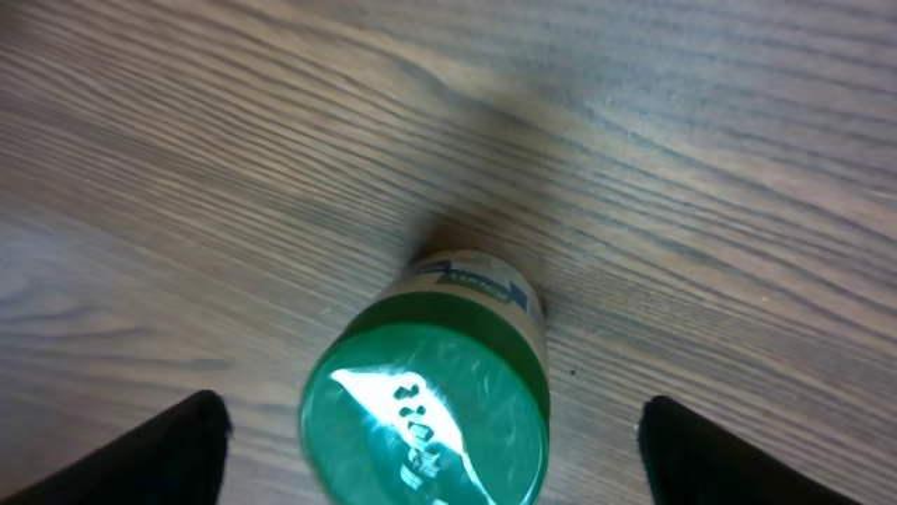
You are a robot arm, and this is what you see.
How far does the arm still need to advance before the fingertips are even with the green-lidded bottle, in cm? Number only. -> 1.3
Estimate how far the green-lidded bottle sits to the left or right of the gripper tips. Report lengths in cm. Number only. Use signs: + is right. -> -0.5
